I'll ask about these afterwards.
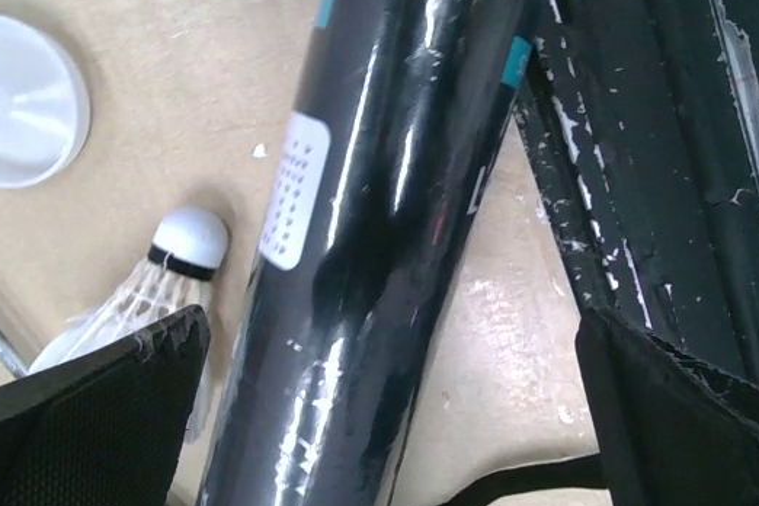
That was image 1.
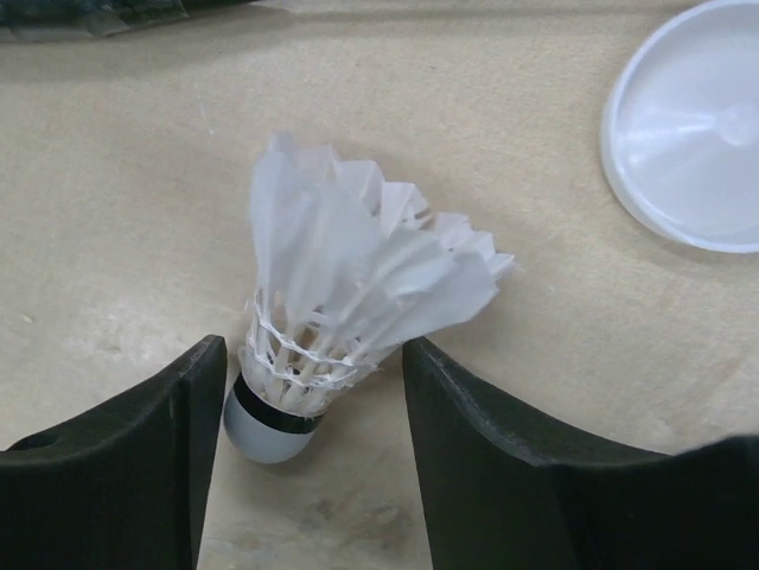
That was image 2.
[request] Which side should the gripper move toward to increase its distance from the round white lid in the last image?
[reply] left
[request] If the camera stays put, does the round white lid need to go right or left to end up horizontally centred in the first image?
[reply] right
